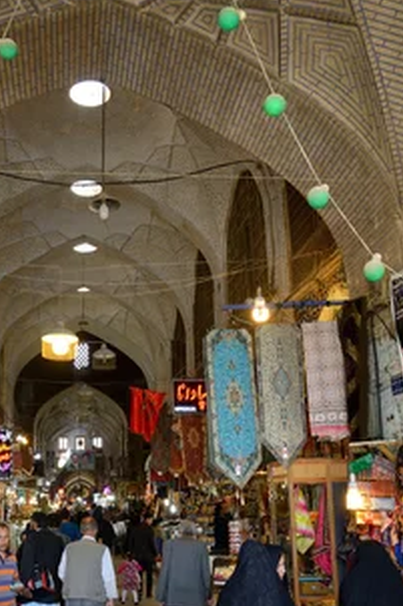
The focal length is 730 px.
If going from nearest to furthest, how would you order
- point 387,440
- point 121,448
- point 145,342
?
point 387,440
point 145,342
point 121,448

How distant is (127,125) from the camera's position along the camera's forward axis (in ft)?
40.6

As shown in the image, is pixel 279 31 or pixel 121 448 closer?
pixel 279 31

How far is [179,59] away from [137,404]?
10.4 meters

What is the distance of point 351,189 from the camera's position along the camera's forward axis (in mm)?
7911

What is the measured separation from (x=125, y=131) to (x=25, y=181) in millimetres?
2268

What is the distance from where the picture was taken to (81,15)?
7.50 metres

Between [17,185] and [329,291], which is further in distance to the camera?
[17,185]

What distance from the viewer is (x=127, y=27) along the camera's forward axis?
7.73 metres

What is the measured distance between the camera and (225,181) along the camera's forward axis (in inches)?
506

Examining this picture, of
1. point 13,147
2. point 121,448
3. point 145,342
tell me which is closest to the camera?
point 13,147

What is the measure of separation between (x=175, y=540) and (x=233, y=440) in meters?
1.29

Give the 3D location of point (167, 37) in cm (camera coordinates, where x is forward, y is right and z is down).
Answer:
(781, -36, -278)

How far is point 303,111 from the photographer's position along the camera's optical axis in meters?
7.77

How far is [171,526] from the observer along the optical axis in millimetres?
14346

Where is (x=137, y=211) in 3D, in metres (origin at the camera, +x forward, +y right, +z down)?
(16.09, -1.41, -1.99)

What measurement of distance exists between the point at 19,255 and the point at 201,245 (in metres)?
5.10

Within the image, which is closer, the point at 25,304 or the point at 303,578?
the point at 303,578

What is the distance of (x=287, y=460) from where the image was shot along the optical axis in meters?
7.59

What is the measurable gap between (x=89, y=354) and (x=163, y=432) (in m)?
8.68

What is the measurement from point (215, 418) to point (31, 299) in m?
14.1

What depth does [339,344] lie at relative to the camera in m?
7.82

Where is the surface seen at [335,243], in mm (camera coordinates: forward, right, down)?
(8908, 1599, -701)
